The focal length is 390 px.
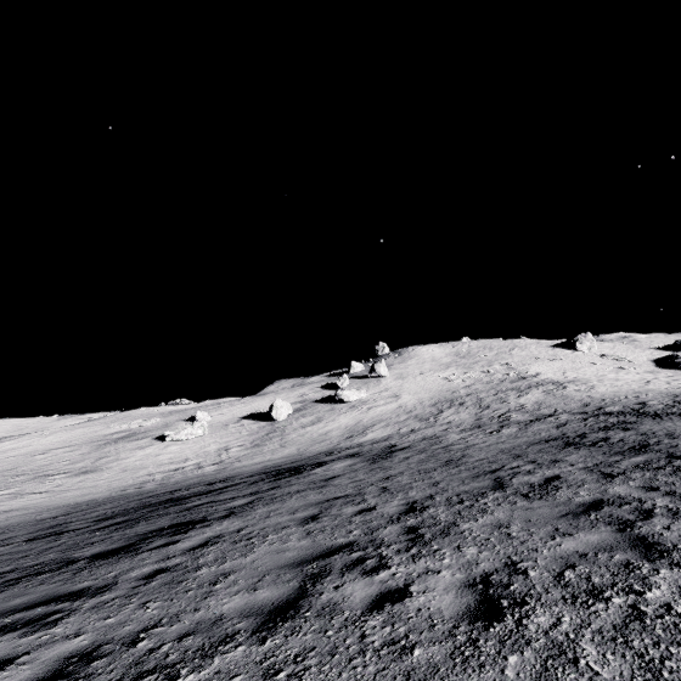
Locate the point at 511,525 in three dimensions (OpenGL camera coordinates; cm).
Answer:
(256, -280, -559)

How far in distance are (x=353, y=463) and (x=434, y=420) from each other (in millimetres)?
13900

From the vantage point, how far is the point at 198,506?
1221 centimetres

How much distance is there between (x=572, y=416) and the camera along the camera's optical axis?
65.6 feet

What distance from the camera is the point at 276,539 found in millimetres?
6938

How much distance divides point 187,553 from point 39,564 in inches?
141

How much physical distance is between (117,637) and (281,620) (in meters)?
1.83

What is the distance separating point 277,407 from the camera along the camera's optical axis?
39.2m

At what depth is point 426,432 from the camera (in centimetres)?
2473

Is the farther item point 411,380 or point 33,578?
point 411,380

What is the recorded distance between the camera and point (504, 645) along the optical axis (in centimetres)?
289

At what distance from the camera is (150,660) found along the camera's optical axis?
11.5 ft

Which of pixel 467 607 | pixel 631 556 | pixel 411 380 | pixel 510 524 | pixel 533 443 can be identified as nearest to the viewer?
pixel 467 607

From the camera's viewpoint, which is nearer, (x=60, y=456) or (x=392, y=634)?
(x=392, y=634)

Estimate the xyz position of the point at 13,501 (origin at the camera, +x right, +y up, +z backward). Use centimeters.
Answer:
(-1948, -979, -2349)

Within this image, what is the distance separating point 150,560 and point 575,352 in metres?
66.2

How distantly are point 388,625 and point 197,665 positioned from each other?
1713mm

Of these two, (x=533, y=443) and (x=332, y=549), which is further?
(x=533, y=443)

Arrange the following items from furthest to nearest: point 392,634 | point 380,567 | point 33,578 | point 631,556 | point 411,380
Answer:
1. point 411,380
2. point 33,578
3. point 380,567
4. point 631,556
5. point 392,634

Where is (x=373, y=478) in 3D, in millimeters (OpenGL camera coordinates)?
(1068, -4417, -11993)

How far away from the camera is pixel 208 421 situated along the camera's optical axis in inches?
1725

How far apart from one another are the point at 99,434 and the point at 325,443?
96.8ft

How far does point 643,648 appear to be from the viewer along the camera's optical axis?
2592 mm
